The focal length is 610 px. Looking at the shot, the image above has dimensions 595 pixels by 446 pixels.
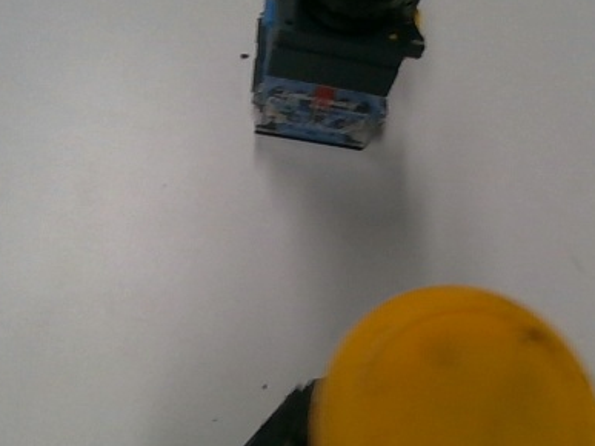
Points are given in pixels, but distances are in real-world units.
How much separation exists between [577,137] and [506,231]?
5.2cm

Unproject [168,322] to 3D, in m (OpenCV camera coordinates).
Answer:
(-0.030, 0.023, 0.145)

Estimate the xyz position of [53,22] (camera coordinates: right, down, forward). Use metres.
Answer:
(-0.066, -0.054, 0.179)

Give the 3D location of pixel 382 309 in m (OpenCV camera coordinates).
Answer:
(0.011, 0.011, 0.079)

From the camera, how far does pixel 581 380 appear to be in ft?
0.241

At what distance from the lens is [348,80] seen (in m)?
0.154

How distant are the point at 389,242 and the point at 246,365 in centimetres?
5.2

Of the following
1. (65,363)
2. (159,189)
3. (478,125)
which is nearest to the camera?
(65,363)

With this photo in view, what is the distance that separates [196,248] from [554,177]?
11.5 cm

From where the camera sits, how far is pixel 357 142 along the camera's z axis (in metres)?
0.176

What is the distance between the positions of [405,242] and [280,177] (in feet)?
0.126

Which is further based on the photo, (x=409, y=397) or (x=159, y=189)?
(x=159, y=189)

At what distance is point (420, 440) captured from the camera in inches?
2.63

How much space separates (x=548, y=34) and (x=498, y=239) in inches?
3.73

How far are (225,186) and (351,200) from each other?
3.4cm

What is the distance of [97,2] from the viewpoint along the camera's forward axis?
0.185m

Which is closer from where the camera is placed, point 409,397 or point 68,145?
point 409,397

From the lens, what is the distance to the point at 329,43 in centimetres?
14.5

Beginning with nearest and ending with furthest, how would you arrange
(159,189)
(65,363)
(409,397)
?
(409,397) → (65,363) → (159,189)

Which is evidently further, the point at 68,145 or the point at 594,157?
the point at 594,157

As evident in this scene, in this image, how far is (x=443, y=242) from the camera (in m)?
0.170

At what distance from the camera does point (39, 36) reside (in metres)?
0.176

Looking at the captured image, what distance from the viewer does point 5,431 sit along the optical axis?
5.04 inches
